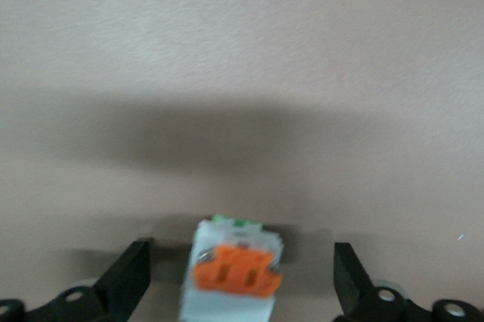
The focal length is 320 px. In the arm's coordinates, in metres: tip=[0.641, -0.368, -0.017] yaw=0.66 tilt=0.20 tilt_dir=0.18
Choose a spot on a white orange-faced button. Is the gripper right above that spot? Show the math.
White orange-faced button: pixel (234, 278)
Spot straight below the gripper: (242, 249)
Offset right in the picture ≈ -0.007 m
Offset up in the picture ≈ 0.004 m
Picture right, in the arm's axes = (cos(yaw), sin(yaw)) = (cos(0.66), sin(0.66)) = (0.790, 0.613)
Picture up, in the arm's axes = (-sin(yaw), cos(yaw)) = (-0.613, 0.790)
Move = offset right × picture right + offset up × picture up = -0.007 × (0.790, 0.613) + 0.004 × (-0.613, 0.790) = (-0.008, -0.001) m
Target = tip + move = (0.641, -0.368) + (-0.008, -0.001) = (0.633, -0.369) m
Length of the move = √((-0.008)² + (-0.001)²) = 0.008 m
Lined up (within 0.02 m)? 0.008 < 0.02, so yes
